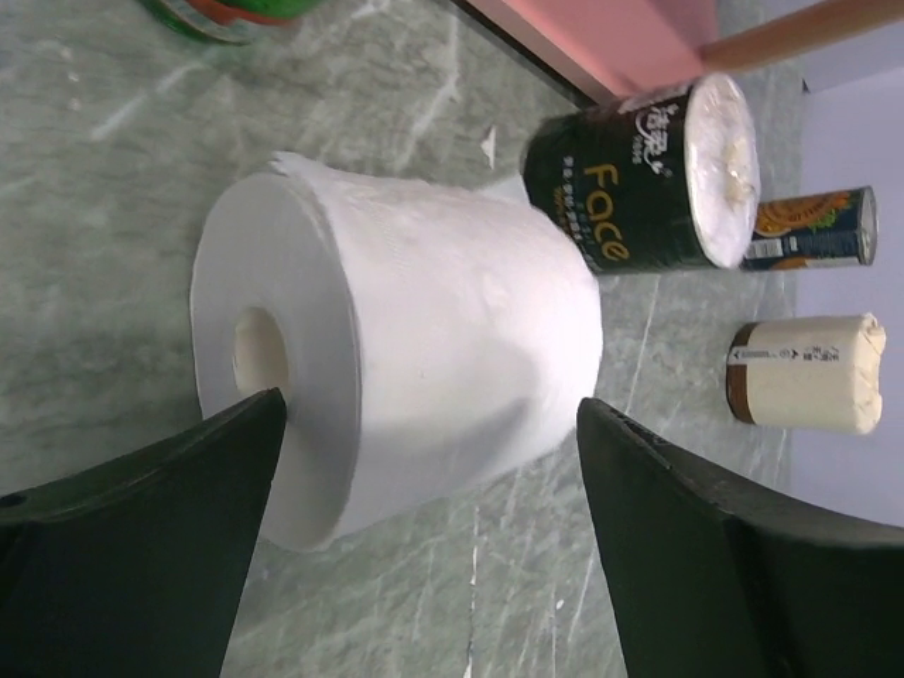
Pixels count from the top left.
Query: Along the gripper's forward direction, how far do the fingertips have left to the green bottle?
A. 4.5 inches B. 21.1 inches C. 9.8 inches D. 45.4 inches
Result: A
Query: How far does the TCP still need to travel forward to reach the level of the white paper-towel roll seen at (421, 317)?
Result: 0.3 inches
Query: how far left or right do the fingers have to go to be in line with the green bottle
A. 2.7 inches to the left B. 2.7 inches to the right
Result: A
